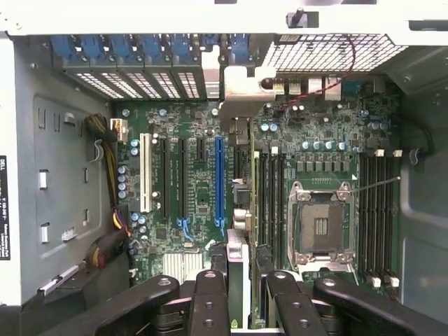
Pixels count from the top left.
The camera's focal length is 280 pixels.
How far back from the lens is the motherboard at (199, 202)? It's roughly 31.1 centimeters from the lens.
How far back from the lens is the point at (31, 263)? It's roughly 17.9 centimeters from the lens.
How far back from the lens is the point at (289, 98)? It's roughly 30.5 centimeters from the lens.
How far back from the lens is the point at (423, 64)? It's roughly 21.9 centimeters from the lens.
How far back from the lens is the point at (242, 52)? It's roughly 19.2 centimeters from the lens.
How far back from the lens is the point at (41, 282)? It's roughly 18.8 centimeters from the lens.
